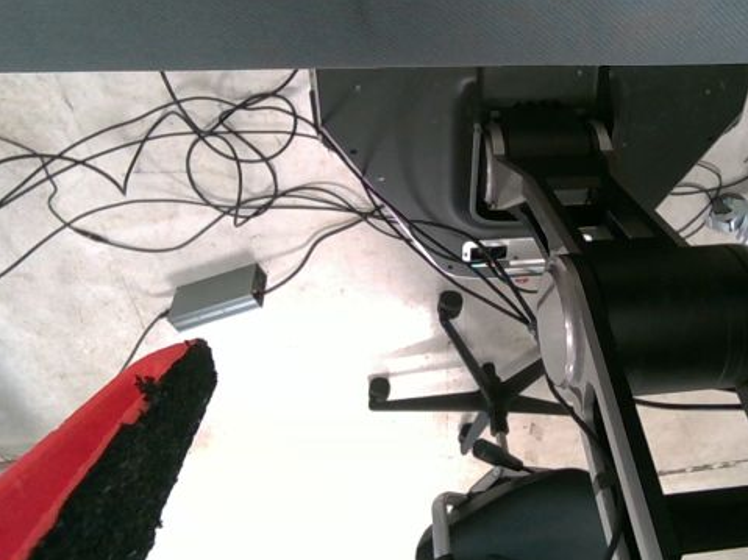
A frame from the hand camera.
What's the biggest dimension of the small grey box?
0.23m

